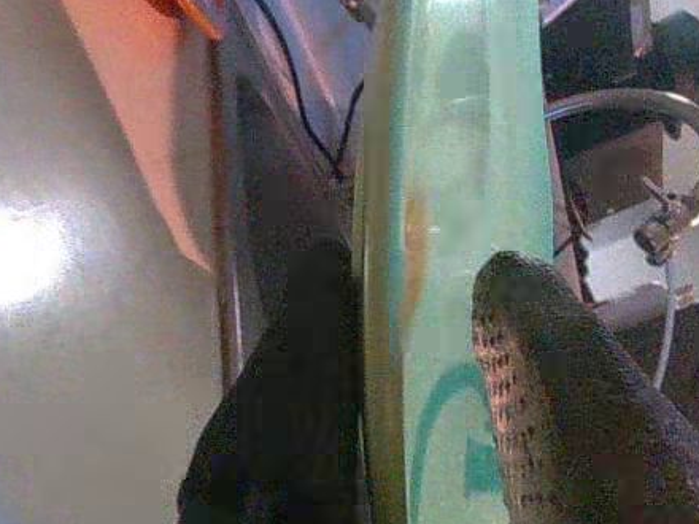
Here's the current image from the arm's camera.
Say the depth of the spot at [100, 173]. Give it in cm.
Roughly 17.4 cm from the viewpoint.
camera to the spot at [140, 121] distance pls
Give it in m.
The camera is 0.215 m from the spot at [140, 121].
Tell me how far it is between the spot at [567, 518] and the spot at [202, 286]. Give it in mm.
Estimated: 170 mm.
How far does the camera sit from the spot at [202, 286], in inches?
Somewhere near 8.6 in.
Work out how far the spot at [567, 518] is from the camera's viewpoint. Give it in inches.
Around 2.5 in.
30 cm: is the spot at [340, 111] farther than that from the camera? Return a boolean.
True
